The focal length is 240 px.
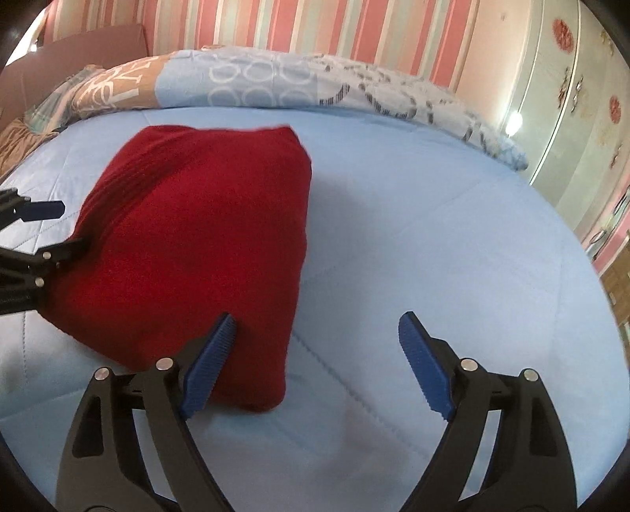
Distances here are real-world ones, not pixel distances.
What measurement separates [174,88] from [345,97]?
489mm

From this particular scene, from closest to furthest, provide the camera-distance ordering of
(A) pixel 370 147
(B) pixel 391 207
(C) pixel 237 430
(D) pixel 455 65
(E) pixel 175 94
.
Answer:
(C) pixel 237 430
(B) pixel 391 207
(A) pixel 370 147
(E) pixel 175 94
(D) pixel 455 65

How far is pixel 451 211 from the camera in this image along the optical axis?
0.309 m

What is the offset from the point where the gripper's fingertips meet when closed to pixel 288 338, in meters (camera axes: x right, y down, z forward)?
(-0.016, 0.012, 0.001)

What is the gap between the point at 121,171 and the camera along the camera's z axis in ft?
0.487

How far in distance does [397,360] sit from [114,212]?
234 millimetres

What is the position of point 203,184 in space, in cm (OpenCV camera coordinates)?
(-7.9, -4.8, 15.6)

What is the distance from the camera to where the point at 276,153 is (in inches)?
7.82

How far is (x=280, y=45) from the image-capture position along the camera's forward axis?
3.563ft

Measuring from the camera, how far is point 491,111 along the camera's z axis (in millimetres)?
828

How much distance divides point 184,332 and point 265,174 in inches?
4.90

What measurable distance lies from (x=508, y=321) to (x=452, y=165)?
38.6cm

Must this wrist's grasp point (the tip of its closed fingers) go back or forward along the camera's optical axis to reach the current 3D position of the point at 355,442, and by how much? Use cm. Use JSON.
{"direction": "back", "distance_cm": 1.9}

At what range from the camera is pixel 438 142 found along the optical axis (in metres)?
0.550

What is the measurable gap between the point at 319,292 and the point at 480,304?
0.163 m

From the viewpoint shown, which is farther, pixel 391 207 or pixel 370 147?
pixel 370 147

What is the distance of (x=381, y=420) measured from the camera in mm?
122

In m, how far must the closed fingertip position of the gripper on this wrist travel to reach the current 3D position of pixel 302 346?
0.037

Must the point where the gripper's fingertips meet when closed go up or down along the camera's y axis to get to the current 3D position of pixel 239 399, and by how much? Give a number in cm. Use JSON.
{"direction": "down", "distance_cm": 3.7}

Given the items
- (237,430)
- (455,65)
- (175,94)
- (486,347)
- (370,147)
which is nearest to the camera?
(237,430)

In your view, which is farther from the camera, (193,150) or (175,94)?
(175,94)

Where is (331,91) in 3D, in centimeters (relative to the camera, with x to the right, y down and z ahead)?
(4.3, -40.6, 52.1)

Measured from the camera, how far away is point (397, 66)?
1127mm

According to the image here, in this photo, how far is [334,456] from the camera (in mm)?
103

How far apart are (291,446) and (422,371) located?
0.087m

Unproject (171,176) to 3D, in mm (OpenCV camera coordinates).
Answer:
(-113, -60, 161)

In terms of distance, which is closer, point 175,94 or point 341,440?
point 341,440
